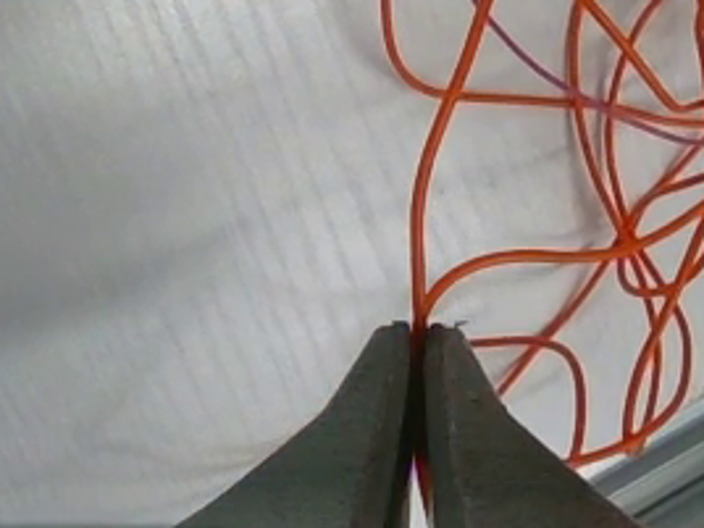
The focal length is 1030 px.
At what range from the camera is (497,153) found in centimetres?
22.8

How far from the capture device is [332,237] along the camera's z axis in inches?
8.64

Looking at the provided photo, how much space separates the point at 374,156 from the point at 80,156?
60 millimetres

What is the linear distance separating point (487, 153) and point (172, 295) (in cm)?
7.4

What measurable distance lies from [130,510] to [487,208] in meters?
0.10

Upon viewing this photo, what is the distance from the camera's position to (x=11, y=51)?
0.19 metres

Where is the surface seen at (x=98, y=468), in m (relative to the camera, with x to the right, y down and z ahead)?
(-0.051, 0.041, 0.215)

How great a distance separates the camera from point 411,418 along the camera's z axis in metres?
0.11

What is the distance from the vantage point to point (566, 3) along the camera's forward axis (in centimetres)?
22.4

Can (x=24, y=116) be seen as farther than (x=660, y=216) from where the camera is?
No

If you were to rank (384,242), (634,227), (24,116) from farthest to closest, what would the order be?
(634,227)
(384,242)
(24,116)

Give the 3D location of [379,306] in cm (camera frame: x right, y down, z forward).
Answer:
(0.6, 0.9, 22.7)

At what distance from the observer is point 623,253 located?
0.24 meters

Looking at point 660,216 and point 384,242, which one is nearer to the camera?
point 384,242

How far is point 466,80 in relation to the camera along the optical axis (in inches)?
8.69

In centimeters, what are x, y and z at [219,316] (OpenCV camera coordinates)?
(-2.7, 1.1, 21.5)

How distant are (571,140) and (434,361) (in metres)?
0.12

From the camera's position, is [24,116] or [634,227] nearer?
[24,116]

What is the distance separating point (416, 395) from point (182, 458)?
113mm

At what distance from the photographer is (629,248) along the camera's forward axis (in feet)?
0.80

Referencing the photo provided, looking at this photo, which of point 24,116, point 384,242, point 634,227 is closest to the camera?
point 24,116

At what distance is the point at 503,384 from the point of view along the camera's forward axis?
0.797ft

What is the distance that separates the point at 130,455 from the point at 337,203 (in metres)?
0.07
